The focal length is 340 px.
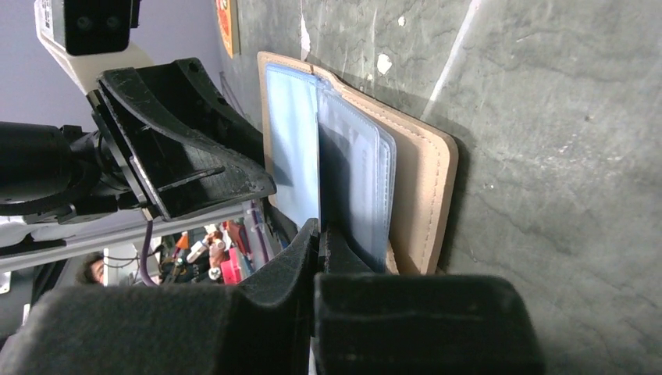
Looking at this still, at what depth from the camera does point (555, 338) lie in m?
0.067

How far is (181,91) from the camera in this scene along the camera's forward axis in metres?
0.236

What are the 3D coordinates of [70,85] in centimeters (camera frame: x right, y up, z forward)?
(-44.9, 16.9, 56.4)

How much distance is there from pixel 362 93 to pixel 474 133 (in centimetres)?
5.5

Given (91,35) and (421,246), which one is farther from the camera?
(91,35)

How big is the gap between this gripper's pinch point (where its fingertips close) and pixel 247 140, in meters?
0.110

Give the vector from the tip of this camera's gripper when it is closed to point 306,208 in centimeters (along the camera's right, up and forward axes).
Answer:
(-1.1, 0.6, 3.8)

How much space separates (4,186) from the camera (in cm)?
21.7

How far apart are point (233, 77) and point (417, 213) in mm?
462

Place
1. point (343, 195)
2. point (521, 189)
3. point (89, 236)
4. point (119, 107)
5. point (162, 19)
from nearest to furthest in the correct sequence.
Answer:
point (521, 189)
point (343, 195)
point (119, 107)
point (162, 19)
point (89, 236)

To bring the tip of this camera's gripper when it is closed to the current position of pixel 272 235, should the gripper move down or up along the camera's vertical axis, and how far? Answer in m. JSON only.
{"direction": "down", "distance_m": 0.038}

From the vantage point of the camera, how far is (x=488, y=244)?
8.0 centimetres

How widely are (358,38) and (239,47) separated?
1.007 ft

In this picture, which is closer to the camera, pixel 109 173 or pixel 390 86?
pixel 390 86

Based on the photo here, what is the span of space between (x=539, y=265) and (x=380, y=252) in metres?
0.052

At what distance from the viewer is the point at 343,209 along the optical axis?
0.444ft

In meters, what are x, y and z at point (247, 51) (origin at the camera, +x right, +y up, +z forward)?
(-0.089, 0.133, 0.337)

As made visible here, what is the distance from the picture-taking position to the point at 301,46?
0.588 ft

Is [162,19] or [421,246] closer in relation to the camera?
[421,246]

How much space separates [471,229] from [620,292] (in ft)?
0.109

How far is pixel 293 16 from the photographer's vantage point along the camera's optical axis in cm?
18.3

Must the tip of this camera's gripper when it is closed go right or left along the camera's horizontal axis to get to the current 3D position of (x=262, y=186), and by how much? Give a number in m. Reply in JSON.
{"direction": "left", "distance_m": 0.039}

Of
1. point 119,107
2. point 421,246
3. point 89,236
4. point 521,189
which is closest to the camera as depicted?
point 521,189

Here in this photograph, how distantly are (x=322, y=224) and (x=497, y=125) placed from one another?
0.082 metres

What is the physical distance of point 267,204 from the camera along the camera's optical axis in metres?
0.377

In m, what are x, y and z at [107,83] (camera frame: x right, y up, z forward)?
(-0.132, 0.059, 0.192)

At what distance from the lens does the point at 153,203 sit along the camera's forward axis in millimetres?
220
